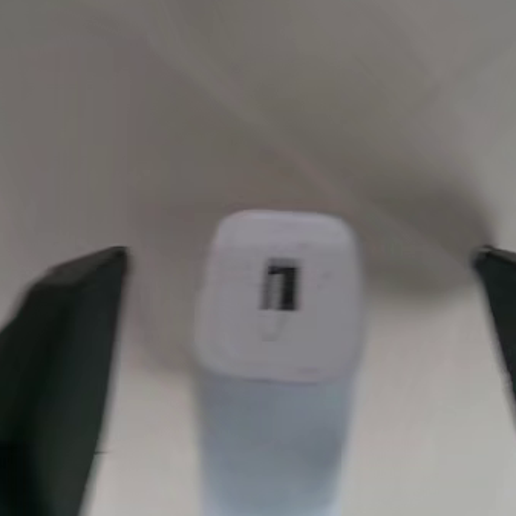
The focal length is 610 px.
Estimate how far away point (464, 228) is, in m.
0.101
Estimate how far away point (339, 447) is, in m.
0.087
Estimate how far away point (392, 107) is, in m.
0.092
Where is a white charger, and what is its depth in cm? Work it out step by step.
Position in the image: (279, 314)
Opposite edges: (198, 385), (350, 396)
Size in the image = sqrt((350 - 198)**2 + (396 - 385)**2) = 152 px
Actual size ~ 2.1 cm
Depth = focal length * actual size / size in the image = 610 * 2.1 / 152 = 8.4 cm
